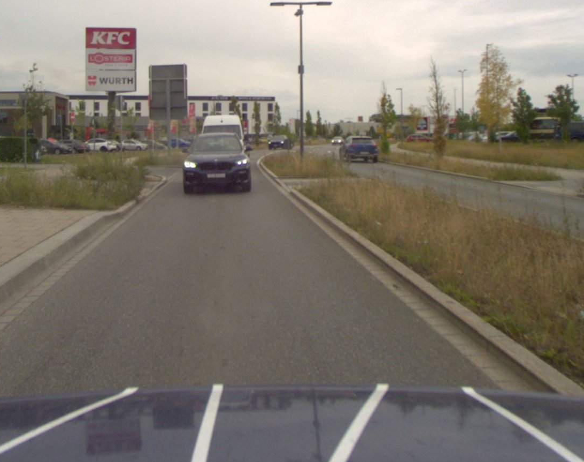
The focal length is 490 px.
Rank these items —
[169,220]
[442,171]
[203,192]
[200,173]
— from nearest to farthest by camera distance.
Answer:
[169,220] → [200,173] → [203,192] → [442,171]

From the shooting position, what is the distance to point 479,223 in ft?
24.9

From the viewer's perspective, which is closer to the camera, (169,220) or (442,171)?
(169,220)

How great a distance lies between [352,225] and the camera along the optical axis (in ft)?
27.5

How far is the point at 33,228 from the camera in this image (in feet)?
25.2

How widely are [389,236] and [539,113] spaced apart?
42.3 m

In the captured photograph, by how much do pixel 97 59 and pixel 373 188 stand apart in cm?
7412

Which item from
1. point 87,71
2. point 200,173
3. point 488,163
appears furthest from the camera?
point 87,71

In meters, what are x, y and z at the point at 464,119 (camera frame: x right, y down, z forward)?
(22.97, -15.55, 69.46)

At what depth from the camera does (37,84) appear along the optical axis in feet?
86.7

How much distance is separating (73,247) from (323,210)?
16.2 ft

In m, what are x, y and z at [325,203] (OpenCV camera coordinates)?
(0.65, -0.65, 11.01)

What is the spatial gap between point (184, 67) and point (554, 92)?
2658 centimetres

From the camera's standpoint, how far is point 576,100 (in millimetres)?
37118

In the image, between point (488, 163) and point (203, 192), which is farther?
point (488, 163)

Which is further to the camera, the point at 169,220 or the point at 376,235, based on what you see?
the point at 169,220

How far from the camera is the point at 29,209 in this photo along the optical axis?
29.8 ft

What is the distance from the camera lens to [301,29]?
1949cm

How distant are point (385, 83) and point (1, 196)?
30.3 metres

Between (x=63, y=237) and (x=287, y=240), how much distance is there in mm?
3487

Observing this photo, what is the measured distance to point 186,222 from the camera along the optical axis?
9545 mm

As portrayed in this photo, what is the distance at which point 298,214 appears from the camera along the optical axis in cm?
1018

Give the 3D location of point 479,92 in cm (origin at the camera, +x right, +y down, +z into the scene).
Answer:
(1218, -935, 3355)
